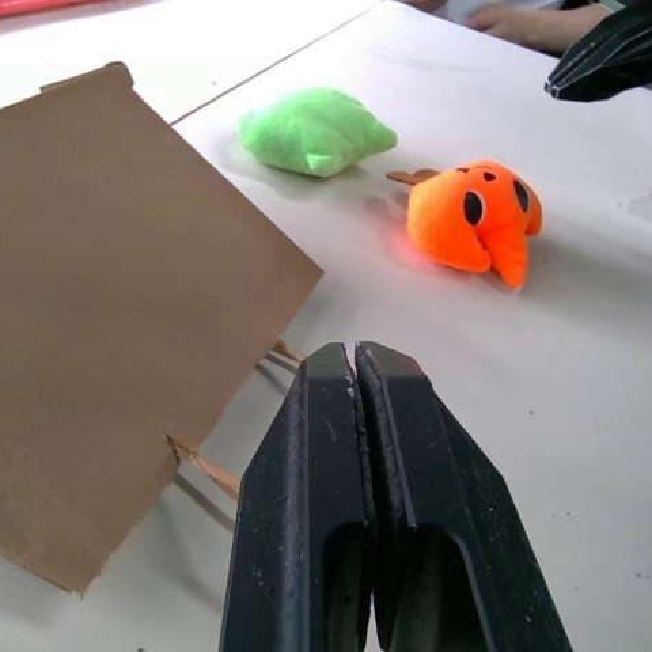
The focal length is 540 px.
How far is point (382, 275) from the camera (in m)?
0.328
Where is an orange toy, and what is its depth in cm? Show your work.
Pixel: (473, 213)
Edges: (444, 263), (478, 160)
Size in pixels = sqrt((478 - 444)^2 + (263 - 160)^2) = 108 px
Actual size: about 7.0 cm
Depth = focal length * actual size / size in pixels = 540 * 7.0 / 108 = 35.0 cm
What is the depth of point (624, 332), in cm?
33.0
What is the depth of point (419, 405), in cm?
7.1
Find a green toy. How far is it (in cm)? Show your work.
Pixel: (315, 132)
Edges: (257, 158), (366, 109)
Size in pixels = sqrt((366 - 257)^2 + (158 - 109)^2) = 120 px
Actual size: about 8.2 cm
Depth = focal length * actual size / size in pixels = 540 * 8.2 / 120 = 36.9 cm
